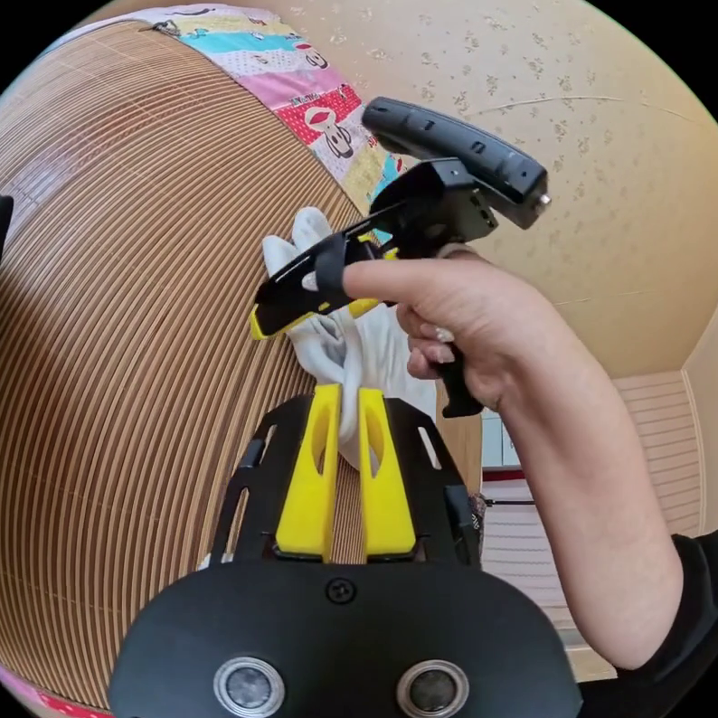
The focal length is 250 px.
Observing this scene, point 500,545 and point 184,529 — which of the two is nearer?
point 184,529

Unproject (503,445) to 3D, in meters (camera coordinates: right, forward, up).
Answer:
(1.307, 1.987, -0.741)

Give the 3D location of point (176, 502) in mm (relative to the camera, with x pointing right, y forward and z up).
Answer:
(-154, 157, -115)

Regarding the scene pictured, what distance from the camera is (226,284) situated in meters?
0.25

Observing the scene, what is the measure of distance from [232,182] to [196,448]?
323 millimetres

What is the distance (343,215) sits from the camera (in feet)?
1.57

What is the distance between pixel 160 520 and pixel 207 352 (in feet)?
0.51

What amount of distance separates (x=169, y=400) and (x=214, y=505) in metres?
0.10

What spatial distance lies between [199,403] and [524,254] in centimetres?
172.9

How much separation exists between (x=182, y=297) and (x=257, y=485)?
8.38 inches

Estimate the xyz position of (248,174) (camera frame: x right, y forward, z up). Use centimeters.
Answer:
(-15.2, 29.1, 26.5)

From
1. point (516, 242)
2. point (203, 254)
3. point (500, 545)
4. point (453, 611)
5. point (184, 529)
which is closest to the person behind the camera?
point (453, 611)

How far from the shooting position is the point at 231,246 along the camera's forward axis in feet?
0.84

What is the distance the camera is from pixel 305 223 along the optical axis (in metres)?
0.31

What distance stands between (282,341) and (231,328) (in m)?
0.07

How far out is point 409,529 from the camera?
5.9 centimetres

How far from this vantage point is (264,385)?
26.5 cm

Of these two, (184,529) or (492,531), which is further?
(492,531)

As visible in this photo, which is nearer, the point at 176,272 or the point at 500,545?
the point at 176,272

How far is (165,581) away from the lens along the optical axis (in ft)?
0.39

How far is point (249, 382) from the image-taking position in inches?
9.81

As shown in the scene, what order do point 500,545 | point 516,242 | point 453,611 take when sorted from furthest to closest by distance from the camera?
point 500,545
point 516,242
point 453,611

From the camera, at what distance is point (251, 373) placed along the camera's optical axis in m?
0.25
